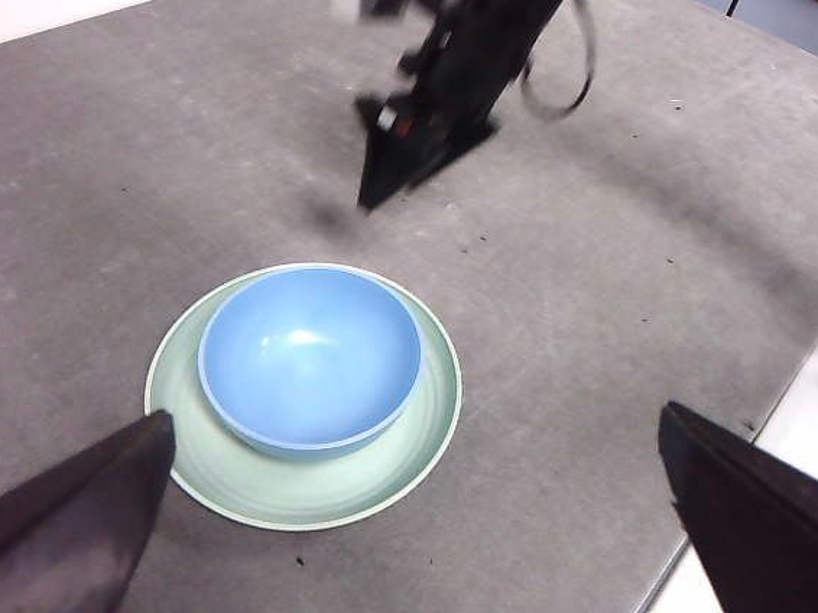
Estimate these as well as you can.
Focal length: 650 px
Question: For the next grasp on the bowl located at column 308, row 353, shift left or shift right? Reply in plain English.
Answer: For alignment with the bowl located at column 308, row 353, the direction of travel is left.

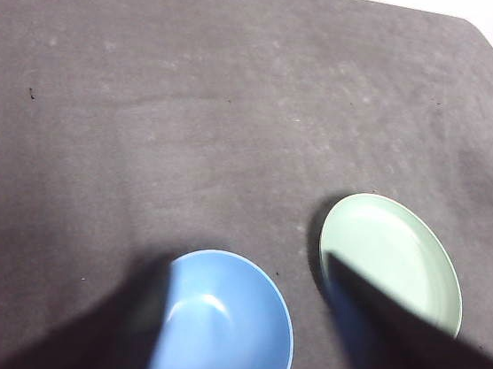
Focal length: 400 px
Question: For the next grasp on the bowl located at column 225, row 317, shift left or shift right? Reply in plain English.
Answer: For alignment with the bowl located at column 225, row 317, the direction of travel is left.

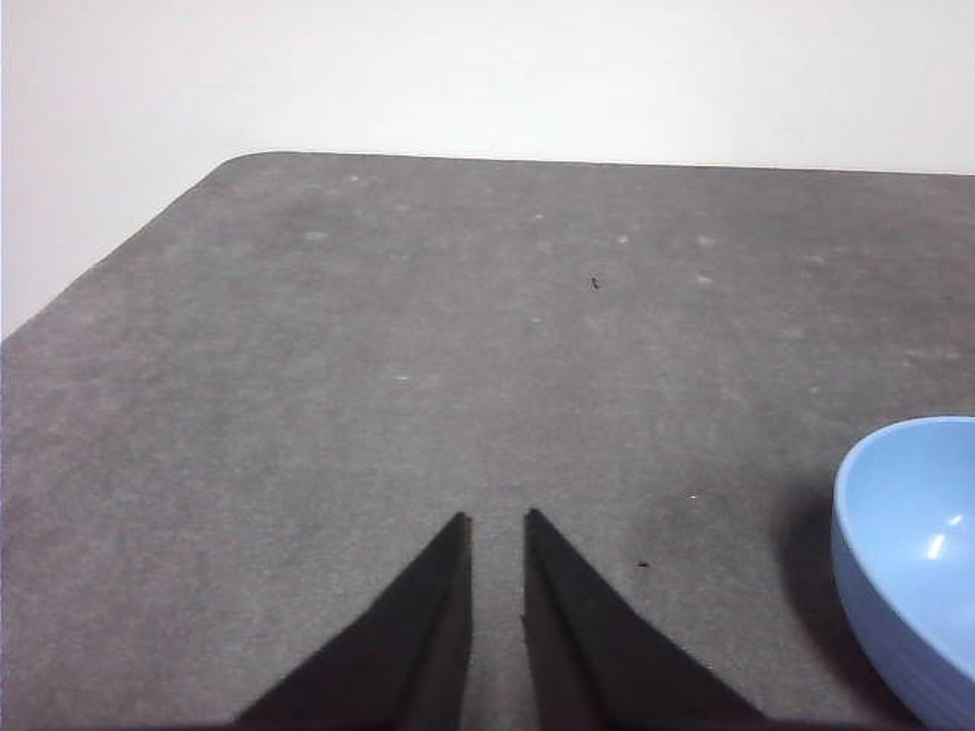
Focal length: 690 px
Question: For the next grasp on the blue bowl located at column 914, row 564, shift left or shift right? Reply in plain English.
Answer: For alignment with the blue bowl located at column 914, row 564, the direction of travel is right.

